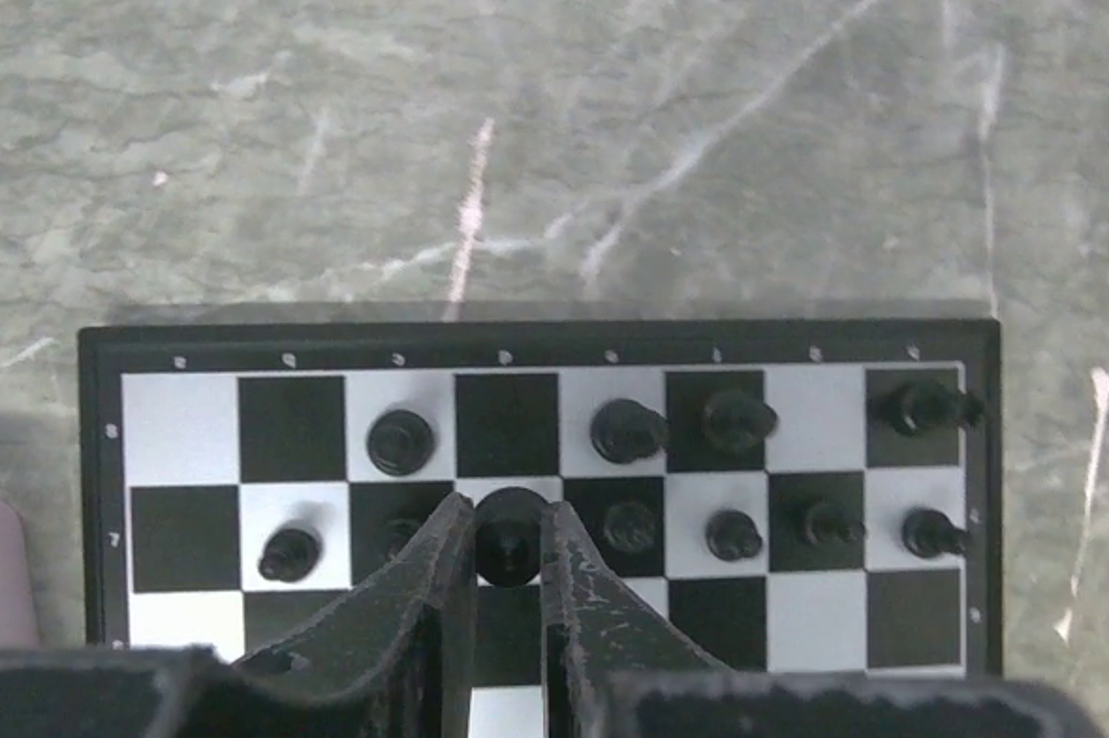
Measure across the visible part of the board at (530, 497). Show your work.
Real size ≈ 27.9 cm
Opposite edges: (85, 497), (999, 497)
Size in the image = 999 − 85 = 914 px
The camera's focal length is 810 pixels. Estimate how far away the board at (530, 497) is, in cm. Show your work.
Depth = focal length × real size ÷ size in the image = 810 × 27.9 ÷ 914 = 24.7 cm
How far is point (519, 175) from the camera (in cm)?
26.0
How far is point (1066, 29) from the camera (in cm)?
27.3
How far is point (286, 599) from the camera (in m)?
0.240
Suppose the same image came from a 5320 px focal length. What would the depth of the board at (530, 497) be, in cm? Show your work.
Depth = focal length × real size ÷ size in the image = 5320 × 27.9 ÷ 914 = 162.4 cm
